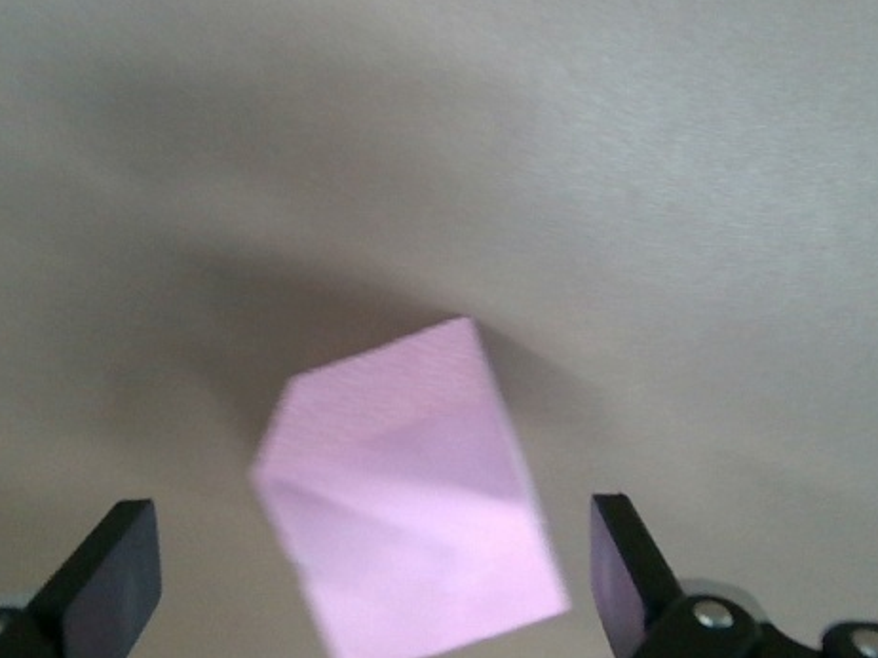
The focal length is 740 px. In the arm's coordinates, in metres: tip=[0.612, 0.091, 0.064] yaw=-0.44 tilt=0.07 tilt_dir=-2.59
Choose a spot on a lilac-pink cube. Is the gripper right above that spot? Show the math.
Lilac-pink cube: at (388, 474)
Spot straight below the gripper: (379, 489)
Error right in the image: about 0.002 m
Error up in the image: about 0.004 m
Image right, in the arm's axes = (cos(yaw), sin(yaw)) = (cos(-0.44), sin(-0.44)) = (0.905, -0.426)
Image up, in the arm's axes = (-sin(yaw), cos(yaw)) = (0.426, 0.905)
Move = error right * image right + error up * image up = 0.002 * (0.905, -0.426) + 0.004 * (0.426, 0.905) = (0.004, 0.003) m
Target = tip + move = (0.612, 0.091) + (0.004, 0.003) = (0.616, 0.094) m
Length of the move = sqrt(0.004^2 + 0.003^2) = 0.005 m
Lined up (within 0.02 m)? 0.005 < 0.02, so yes
